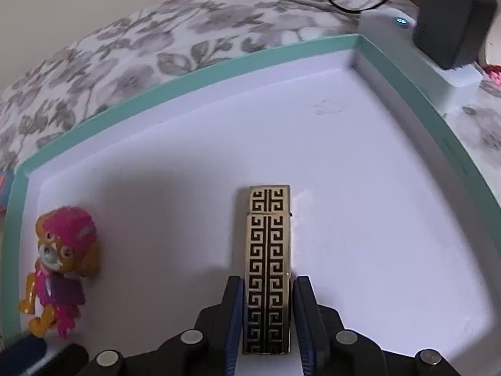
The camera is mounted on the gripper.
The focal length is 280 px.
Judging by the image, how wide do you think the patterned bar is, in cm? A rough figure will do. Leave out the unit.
2

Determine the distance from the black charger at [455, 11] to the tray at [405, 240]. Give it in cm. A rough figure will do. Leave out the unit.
15

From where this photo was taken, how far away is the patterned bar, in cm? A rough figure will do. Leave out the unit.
13

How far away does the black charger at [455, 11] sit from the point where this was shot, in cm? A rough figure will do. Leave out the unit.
11

